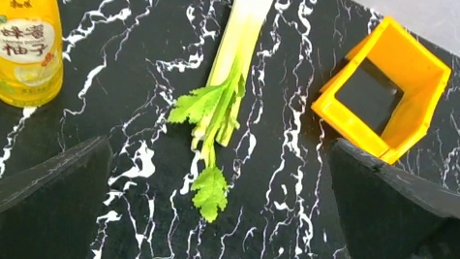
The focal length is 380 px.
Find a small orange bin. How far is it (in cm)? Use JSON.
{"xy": [419, 74], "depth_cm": 54.3}
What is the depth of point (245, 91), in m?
0.48
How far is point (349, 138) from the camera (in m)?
0.46
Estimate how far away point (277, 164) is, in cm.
44.9
